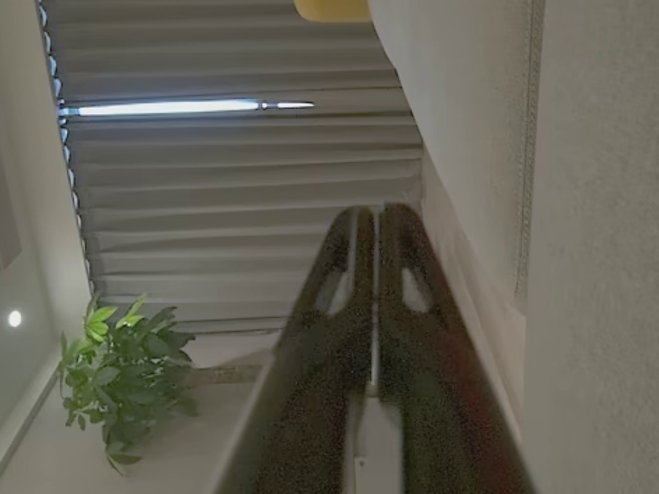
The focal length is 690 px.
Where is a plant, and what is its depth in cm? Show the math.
Location: (123, 363)
Endpoints: (120, 316), (134, 462)
Size in the image = √((134 − 120)² + (462 − 316)²) = 147 px
Physical size ≈ 71.2 cm
Distance = focal length × physical size ÷ size in the image = 690 × 71.2 ÷ 147 = 334.2 cm
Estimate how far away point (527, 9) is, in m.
0.553
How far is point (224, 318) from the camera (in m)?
4.238
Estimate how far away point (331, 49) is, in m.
3.694
